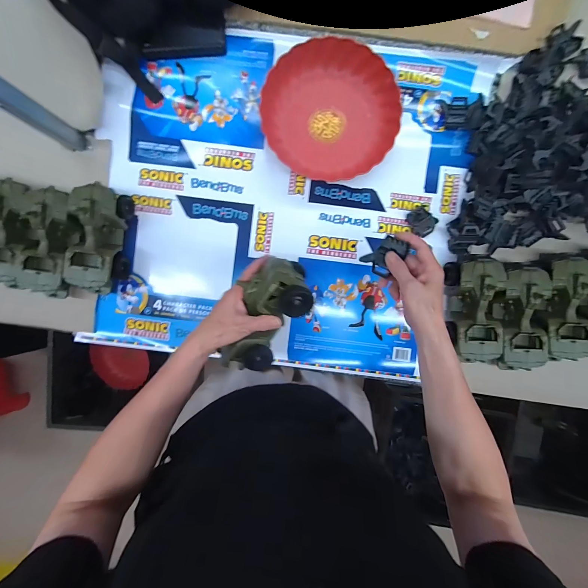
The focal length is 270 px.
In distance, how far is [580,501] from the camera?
3.301 ft

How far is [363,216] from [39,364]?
1.53 m

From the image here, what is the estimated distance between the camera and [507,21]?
1.657ft

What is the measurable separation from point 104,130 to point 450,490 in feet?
2.62

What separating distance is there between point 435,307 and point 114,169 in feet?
2.00

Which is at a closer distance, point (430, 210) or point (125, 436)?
point (125, 436)

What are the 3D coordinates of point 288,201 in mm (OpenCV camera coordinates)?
(-11, -180, 530)

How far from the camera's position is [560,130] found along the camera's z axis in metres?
0.48

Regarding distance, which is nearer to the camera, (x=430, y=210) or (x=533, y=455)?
(x=430, y=210)

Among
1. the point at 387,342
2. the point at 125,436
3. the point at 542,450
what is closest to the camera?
the point at 125,436

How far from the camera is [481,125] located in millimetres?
501

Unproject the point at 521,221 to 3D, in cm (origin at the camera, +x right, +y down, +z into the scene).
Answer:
(42.6, -13.5, 51.3)

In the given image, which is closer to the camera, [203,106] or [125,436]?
[125,436]

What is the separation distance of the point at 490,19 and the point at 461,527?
0.81 m

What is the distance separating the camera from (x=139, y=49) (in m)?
0.50

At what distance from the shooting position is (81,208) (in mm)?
446

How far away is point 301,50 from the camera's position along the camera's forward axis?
1.585ft

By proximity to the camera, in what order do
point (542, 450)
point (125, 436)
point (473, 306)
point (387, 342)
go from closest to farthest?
point (125, 436), point (473, 306), point (387, 342), point (542, 450)

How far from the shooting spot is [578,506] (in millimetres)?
1012

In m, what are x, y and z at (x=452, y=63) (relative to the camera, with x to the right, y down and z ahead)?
(0.296, -0.430, 0.510)

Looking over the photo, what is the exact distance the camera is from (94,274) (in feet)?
1.55

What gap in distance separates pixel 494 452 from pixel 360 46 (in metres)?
0.65

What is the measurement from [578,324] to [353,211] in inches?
17.09
